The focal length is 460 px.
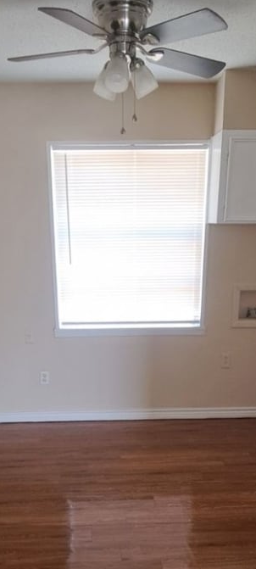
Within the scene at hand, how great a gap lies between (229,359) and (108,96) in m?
2.20

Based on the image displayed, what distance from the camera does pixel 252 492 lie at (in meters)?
2.61

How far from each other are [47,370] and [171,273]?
1262 millimetres

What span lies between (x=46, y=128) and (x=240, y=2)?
5.33 ft

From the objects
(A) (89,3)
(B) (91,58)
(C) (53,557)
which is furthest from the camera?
(B) (91,58)

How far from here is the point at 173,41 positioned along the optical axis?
2172 millimetres

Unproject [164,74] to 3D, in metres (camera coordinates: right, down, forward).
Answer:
(0.24, -1.29, 3.42)

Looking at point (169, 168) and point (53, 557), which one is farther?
point (169, 168)

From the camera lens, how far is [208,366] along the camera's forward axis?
376 centimetres

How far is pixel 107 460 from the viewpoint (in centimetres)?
304

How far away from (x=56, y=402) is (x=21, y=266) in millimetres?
1122

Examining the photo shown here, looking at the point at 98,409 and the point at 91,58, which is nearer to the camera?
the point at 91,58

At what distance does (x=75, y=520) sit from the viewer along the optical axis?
2326 mm

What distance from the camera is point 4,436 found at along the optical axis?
3476 millimetres

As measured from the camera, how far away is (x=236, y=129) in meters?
3.38

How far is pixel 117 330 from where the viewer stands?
3.70 m

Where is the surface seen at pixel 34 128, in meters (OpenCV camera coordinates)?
(-0.67, -1.04, 3.62)

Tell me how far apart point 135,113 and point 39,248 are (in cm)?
115

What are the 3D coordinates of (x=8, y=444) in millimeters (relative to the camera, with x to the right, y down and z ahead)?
(-903, 1220, 3314)

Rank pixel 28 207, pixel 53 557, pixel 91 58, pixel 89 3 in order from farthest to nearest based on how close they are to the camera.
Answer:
pixel 28 207 → pixel 91 58 → pixel 89 3 → pixel 53 557

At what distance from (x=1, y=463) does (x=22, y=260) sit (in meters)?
1.53

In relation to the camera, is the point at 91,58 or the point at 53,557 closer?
the point at 53,557

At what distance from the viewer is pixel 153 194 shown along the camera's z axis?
371 centimetres
